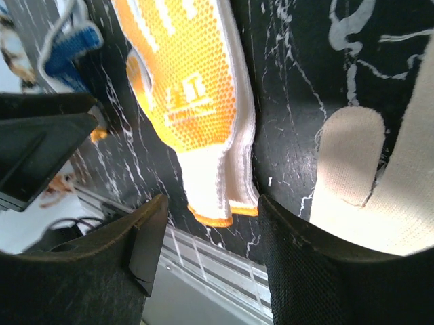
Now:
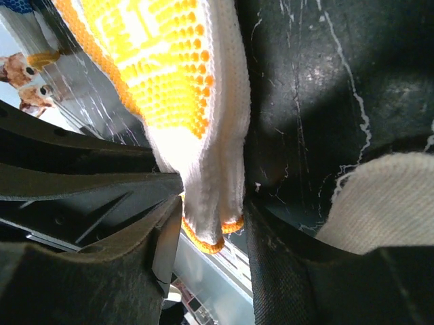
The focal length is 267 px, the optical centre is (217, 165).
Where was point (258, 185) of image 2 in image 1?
[269, 177]
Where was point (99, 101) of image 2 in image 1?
[135, 164]
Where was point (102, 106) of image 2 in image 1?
[137, 168]
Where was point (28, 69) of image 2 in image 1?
hidden
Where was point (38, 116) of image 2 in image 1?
[58, 200]
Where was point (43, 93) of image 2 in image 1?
[67, 180]
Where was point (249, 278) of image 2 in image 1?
[265, 301]
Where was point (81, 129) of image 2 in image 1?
[101, 205]
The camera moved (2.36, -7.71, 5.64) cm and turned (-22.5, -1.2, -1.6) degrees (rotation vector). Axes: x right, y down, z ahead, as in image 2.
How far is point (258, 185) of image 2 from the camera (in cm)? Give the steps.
Match in image 1: (269, 177)
Lens distortion: small
Without the rotation = (269, 177) rotated by (22.5, 1.2, 1.6) degrees = (279, 70)
Parallax in y = 70 - 185 = -115 px
Pixels from centre = 70 - 165 = -95 px
Depth = (focal length * move down - pixels from centre * move ahead) / parallax = (267 * (-7.71) - (-95) * 5.64) / (-115) = (-2058.57 - (-535.8)) / (-115) = -1522.77 / (-115) = 13.2 cm
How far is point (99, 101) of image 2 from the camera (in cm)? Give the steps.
Match in image 1: (135, 164)
Lens distortion: small
Without the rotation = (135, 164) rotated by (22.5, 1.2, 1.6) degrees = (136, 51)
Parallax in y = 51 - 101 = -50 px
Pixels from centre = 51 - 165 = -114 px
Depth = (focal length * move down - pixels from centre * move ahead) / parallax = (267 * (-7.71) - (-114) * 5.64) / (-50) = (-2058.57 - (-642.96)) / (-50) = -1415.61 / (-50) = 28.3 cm
